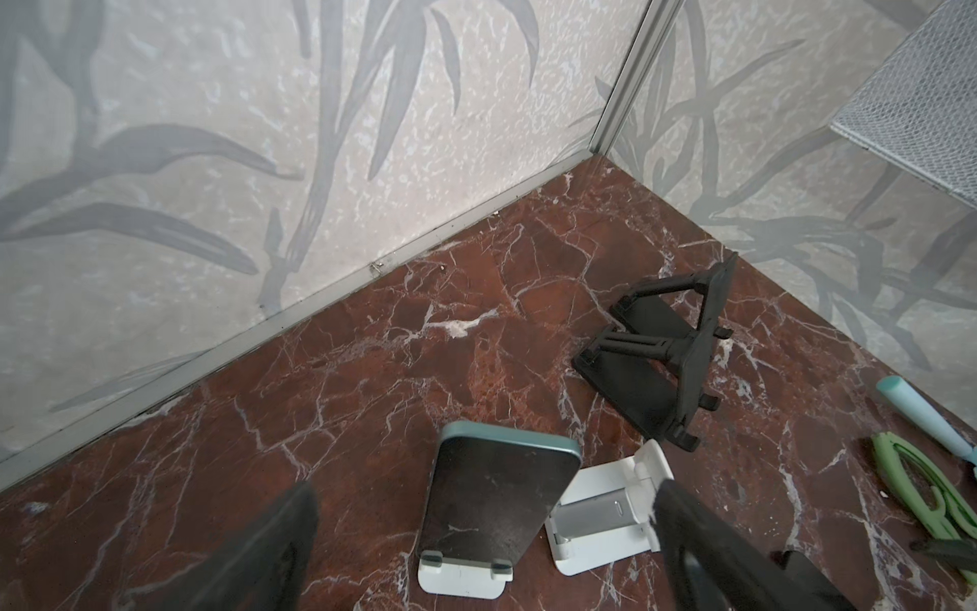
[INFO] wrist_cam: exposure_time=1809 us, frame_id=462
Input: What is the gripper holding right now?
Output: The gripper isn't holding anything.
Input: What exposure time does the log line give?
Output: 1809 us
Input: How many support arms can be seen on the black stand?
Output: Two arms.
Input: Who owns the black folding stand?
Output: I can't tell from the photo who owns it.
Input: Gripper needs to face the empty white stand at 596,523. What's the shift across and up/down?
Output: 3.2 inches right; 6.2 inches down
